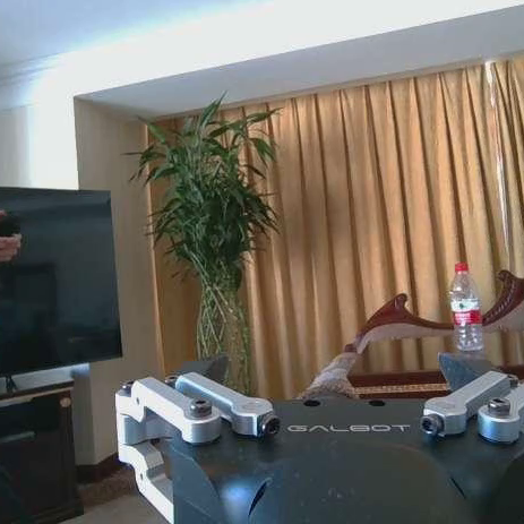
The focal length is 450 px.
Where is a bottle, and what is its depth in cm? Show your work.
Pixel: (464, 292)
Edges: (451, 308), (480, 305)
Apparent size = sqrt((480 - 451)^2 + (308 - 305)^2) = 29 px
Physical size ≈ 6.6 cm
Distance from the camera = focal length * physical size / apparent size = 450 * 6.6 / 29 = 102.4 cm
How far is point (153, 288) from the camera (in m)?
3.272
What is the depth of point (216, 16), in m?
2.431
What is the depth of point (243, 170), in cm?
322.5
